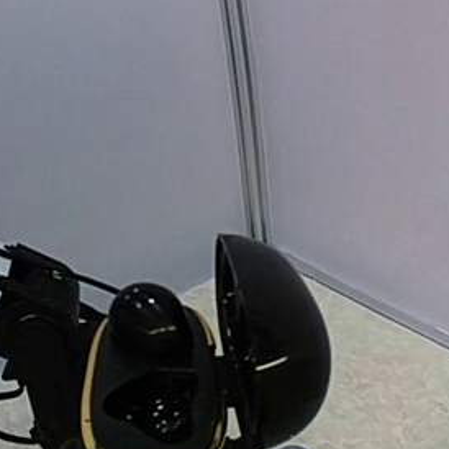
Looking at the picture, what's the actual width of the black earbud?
1.4 centimetres
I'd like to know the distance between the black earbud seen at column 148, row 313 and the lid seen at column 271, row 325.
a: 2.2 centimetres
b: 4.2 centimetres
a: 2.2 centimetres
